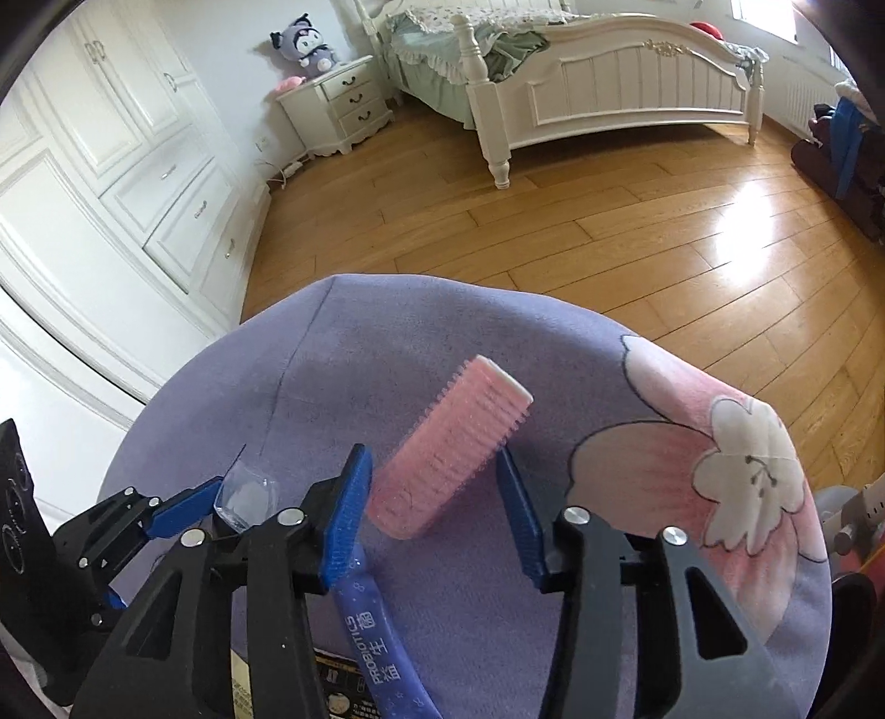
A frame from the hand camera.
Tell me how wide the pink hair roller near x=451, y=443 is. Tell me briefly.
The real-world width of the pink hair roller near x=451, y=443 is close to 1.1 inches.
Checking: how far is the pink hair roller near x=451, y=443 from my camera right now? Tell me briefly.
The pink hair roller near x=451, y=443 is at a depth of 4.5 inches.
